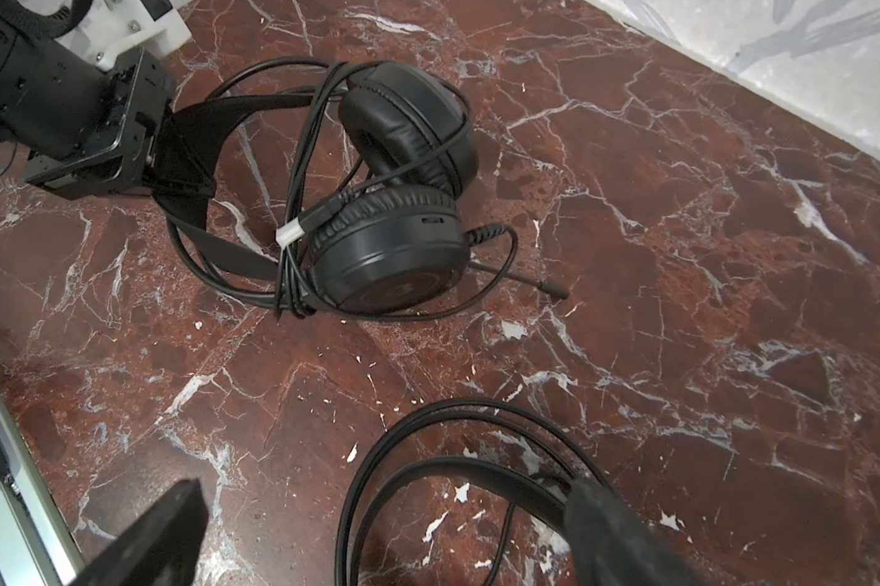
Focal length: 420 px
distance from fingertips to the big round earcup at (389,253)? Round it. 13 centimetres
